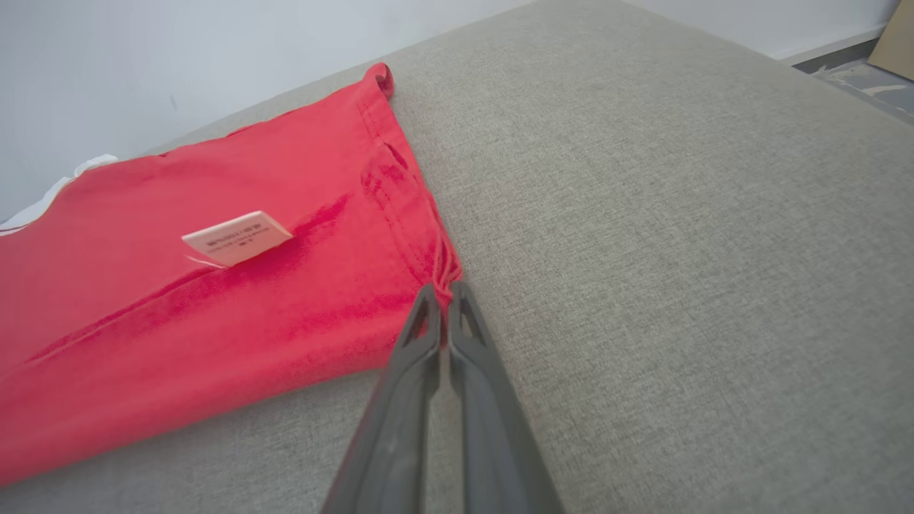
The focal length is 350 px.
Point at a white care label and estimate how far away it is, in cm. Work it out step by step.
Position in the image: (236, 240)
Opposite edges: (201, 252), (281, 225)
Span in pixels = √((281 − 201)² + (252 − 225)²) = 84 px
True span ≈ 3.3 cm
Depth = focal length × true span / span in pixels = 350 × 3.3 / 84 = 13.8 cm
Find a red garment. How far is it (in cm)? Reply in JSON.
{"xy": [153, 340], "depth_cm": 13.4}
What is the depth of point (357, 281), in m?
0.14
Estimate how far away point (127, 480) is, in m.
0.11
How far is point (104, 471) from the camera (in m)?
0.11
